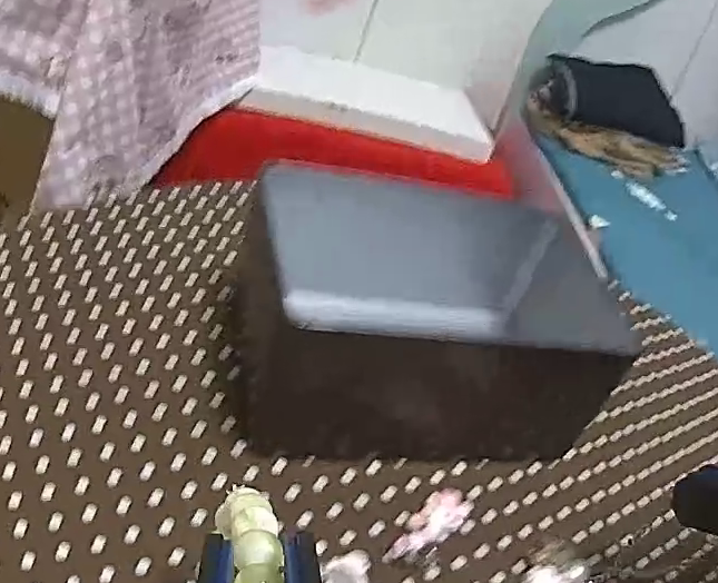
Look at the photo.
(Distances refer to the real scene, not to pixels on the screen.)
Input: I'm wondering how far pixel <498, 343> is from pixel <304, 247>.
Output: 0.074m
Input: From this vantage point, how far off is pixel <363, 156>?
Output: 1.356m
Input: For pixel <580, 139> and pixel <147, 420>, how much farther from the camera is the first?
Output: 1.170m
Input: is pixel <154, 575> more distant from the lens than pixel <498, 343>
Answer yes or no.
Output: no
Input: Range to pixel <382, 332>?
Output: 0.215m
Input: Camera distance of pixel <304, 247>?
Output: 0.239m
